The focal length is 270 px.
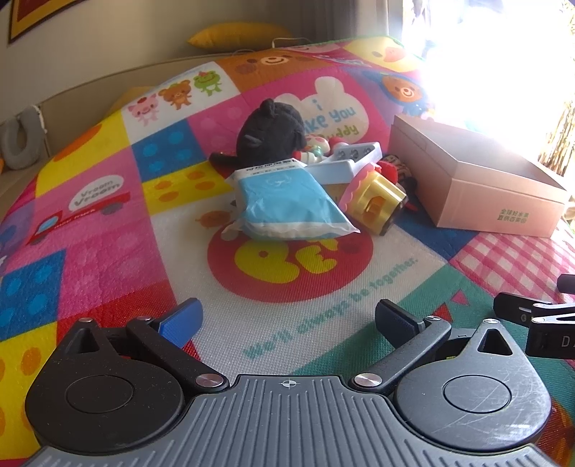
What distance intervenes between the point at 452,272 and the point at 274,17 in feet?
4.312

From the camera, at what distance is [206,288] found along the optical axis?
0.555 ft

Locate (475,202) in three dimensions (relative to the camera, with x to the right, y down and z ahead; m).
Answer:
(0.175, -0.033, 0.205)

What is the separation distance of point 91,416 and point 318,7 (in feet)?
3.774

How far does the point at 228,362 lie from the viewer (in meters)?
0.126

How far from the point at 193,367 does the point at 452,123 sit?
566 mm

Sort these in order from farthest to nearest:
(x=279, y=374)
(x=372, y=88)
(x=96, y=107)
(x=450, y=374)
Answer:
(x=96, y=107) → (x=372, y=88) → (x=279, y=374) → (x=450, y=374)

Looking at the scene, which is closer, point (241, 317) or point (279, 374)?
point (279, 374)

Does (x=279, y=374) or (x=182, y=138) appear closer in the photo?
(x=279, y=374)

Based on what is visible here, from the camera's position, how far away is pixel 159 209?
253mm

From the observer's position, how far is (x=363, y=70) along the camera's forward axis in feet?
1.410

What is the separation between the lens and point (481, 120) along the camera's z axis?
44.6 cm

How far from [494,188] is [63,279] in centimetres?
39.6

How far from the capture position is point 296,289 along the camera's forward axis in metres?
0.171

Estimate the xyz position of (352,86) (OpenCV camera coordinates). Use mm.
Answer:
(112, -264, 407)

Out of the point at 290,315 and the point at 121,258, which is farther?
the point at 121,258

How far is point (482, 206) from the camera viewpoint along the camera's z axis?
0.208m

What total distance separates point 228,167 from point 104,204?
0.535 feet

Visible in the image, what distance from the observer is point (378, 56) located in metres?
0.572

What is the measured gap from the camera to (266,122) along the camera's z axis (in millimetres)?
272

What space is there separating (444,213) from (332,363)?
17.0 centimetres

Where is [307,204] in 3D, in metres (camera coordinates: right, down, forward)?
(0.012, -0.022, 0.177)

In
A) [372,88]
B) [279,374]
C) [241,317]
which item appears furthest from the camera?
[372,88]
